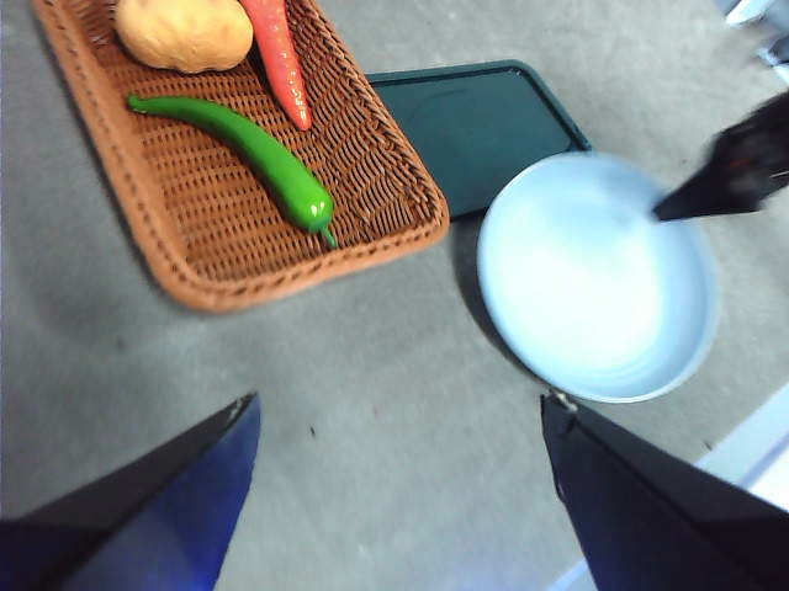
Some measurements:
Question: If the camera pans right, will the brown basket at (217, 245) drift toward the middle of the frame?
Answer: No.

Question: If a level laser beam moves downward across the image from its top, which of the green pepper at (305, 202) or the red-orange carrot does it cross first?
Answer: The red-orange carrot.

